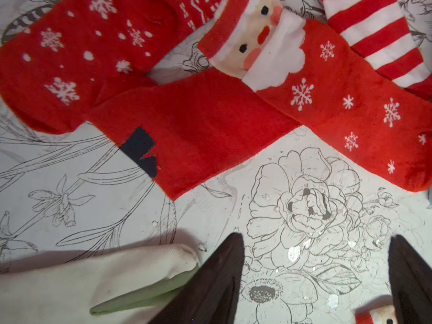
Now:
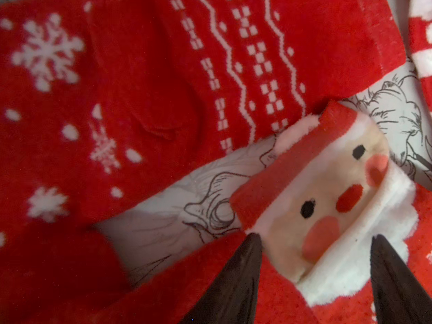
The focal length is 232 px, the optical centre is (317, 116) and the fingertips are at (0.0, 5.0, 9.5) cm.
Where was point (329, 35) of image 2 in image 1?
out of view
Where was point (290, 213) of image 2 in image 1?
[233, 51]
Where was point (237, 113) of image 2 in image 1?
[191, 7]
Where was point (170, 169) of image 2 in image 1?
[167, 40]
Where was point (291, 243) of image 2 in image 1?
[237, 66]
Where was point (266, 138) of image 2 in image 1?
[213, 19]
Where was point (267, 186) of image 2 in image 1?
[215, 39]
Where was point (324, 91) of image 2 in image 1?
out of view
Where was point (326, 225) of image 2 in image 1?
[254, 52]
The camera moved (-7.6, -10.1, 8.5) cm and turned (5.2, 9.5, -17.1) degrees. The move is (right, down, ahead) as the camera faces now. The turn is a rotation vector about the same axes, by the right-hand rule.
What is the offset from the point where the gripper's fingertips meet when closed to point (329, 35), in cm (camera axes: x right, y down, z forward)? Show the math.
In image 1: out of view, so can't triangulate
Depth by eye ≈ 11.3 cm
Right of the camera ≈ 0.6 cm
Down from the camera ≈ -3.7 cm
Offset = (right, down, depth) - fingertips = (0.6, -3.7, 11.3) - (0.0, 5.0, 9.5) = (0.6, -8.7, 1.8) cm
Between the fingers? no
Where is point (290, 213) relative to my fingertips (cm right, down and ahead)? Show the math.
In image 1: (233, 51)
Lens distortion: small, but non-square pixels can throw off triangulation
Depth by eye ≈ 10.8 cm
Right of the camera ≈ -1.2 cm
Down from the camera ≈ 4.2 cm
Offset = (right, down, depth) - fingertips = (-1.2, 4.2, 10.8) - (0.0, 5.0, 9.5) = (-1.2, -0.8, 1.3) cm
Between the fingers? no
